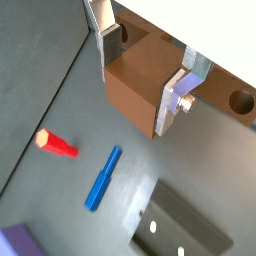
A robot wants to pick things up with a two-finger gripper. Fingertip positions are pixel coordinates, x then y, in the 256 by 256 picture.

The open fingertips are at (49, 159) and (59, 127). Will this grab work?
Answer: Yes

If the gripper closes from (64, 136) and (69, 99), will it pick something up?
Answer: No

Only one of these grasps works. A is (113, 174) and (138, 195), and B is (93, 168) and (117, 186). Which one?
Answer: B

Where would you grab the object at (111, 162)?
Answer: [[96, 169], [114, 186]]

